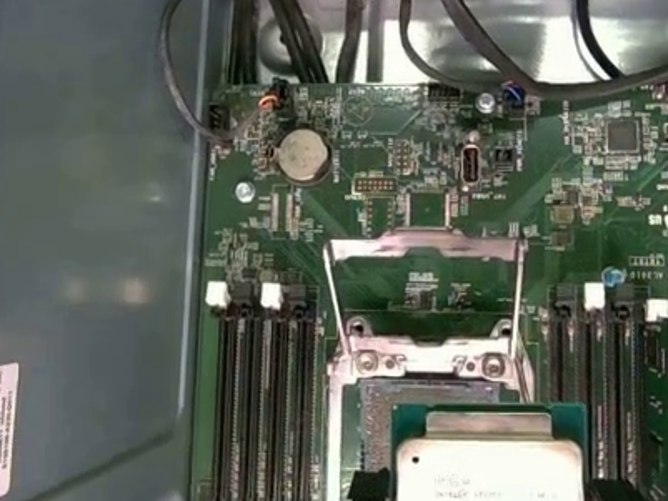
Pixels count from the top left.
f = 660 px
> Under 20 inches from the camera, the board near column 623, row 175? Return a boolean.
True
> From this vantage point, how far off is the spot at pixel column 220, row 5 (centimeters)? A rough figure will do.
27 centimeters
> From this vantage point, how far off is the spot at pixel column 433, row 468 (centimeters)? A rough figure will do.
14 centimeters
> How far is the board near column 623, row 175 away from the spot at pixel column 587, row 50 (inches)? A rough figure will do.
2 inches
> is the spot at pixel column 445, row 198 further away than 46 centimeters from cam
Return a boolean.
False
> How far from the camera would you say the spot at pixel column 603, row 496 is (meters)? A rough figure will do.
0.13 meters
